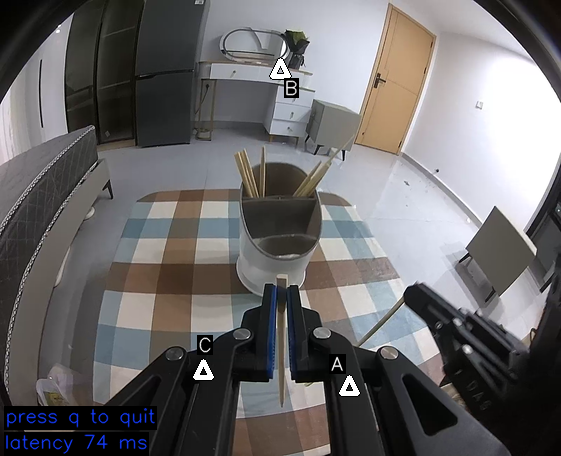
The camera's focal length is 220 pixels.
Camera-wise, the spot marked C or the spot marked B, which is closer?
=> The spot marked C.
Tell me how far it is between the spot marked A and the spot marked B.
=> 1.947m.
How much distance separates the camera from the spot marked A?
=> 0.049m.
